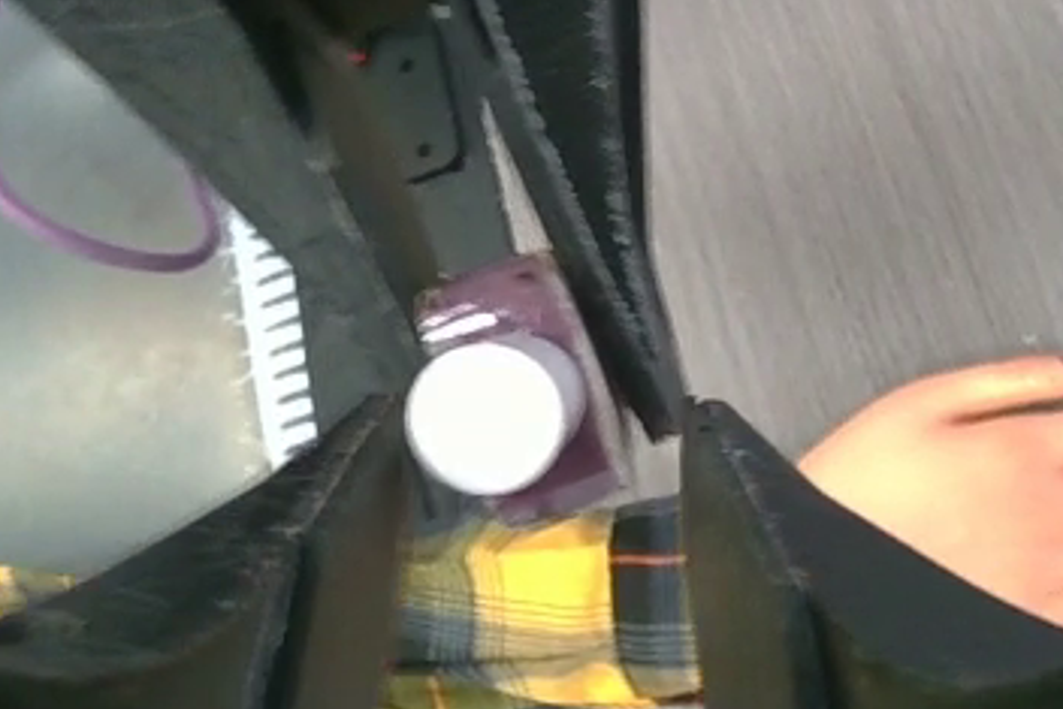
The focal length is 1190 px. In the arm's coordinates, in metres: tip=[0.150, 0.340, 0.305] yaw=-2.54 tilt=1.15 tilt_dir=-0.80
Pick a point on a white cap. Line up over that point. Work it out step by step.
White cap: pixel (493, 405)
Where the gripper would land: (540, 418)
Error right in the picture ≈ 0.006 m (measured in the arm's xy plane; from this camera angle, the point appears left of the landing spot)
Error up in the picture ≈ -0.002 m
Picture right, in the arm's axes = (cos(yaw), sin(yaw)) = (cos(-2.54), sin(-2.54)) = (-0.824, -0.566)
Picture up, in the arm's axes = (-sin(yaw), cos(yaw)) = (0.566, -0.824)
Move = error right × picture right + error up × picture up = 0.006 × (-0.824, -0.566) + (-0.002) × (0.566, -0.824) = (-0.006, -0.002) m
Target = tip + move = (0.150, 0.340) + (-0.006, -0.002) = (0.144, 0.338) m
Length of the move = √((-0.006)² + (-0.002)²) = 0.006 m
Lined up already (within 0.02 m)? 0.006 < 0.02, so yes
